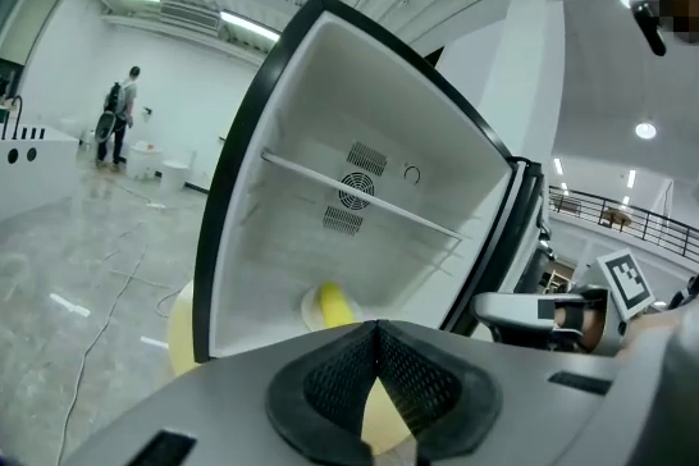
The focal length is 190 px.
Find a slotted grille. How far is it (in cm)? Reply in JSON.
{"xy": [365, 158], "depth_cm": 40.2}
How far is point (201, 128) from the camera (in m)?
2.076
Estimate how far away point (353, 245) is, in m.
0.455
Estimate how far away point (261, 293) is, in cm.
33.0
